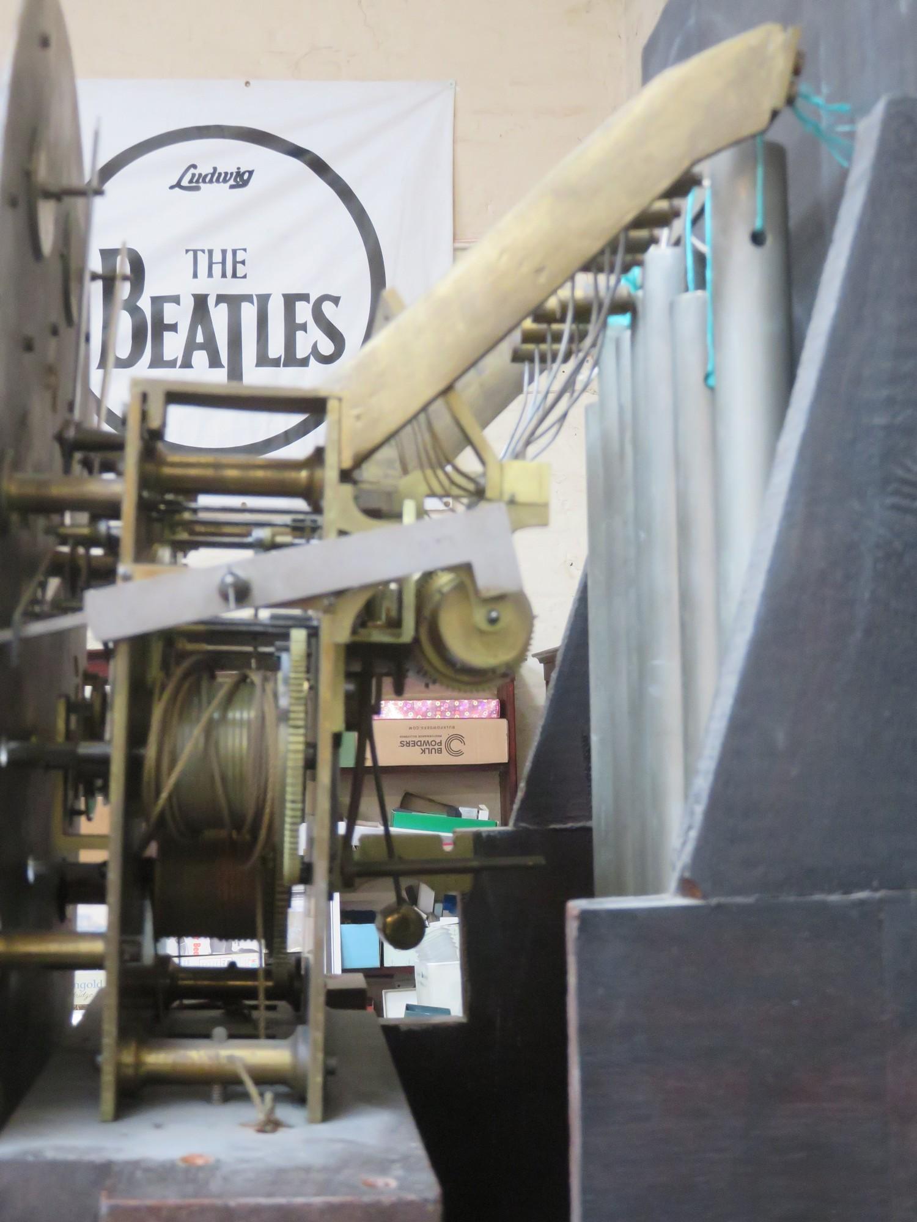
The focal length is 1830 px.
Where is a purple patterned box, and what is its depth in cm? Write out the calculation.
Location: (439, 709)
Edges: (379, 712), (499, 706)
Size in pixels = √((499 - 379)² + (712 - 706)²) = 120 px
True size ≈ 28.7 cm
Distance from the camera = focal length · true size / size in pixels = 1830 · 28.7 / 120 = 437.7 cm
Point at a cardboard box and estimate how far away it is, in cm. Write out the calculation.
Location: (441, 742)
Edges: (375, 743), (508, 740)
Size in pixels = √((508 - 375)² + (743 - 740)²) = 133 px
True size ≈ 31.8 cm
Distance from the camera = focal length · true size / size in pixels = 1830 · 31.8 / 133 = 437.5 cm
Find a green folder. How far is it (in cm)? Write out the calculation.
Location: (435, 822)
Edges: (391, 820), (497, 825)
Size in pixels = √((497 - 391)² + (825 - 820)²) = 106 px
True size ≈ 23.0 cm
Distance from the camera = focal length · true size / size in pixels = 1830 · 23.0 / 106 = 397.1 cm
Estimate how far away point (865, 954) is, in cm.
194.7
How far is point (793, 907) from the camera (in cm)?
194.7
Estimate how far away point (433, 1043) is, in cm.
264.5
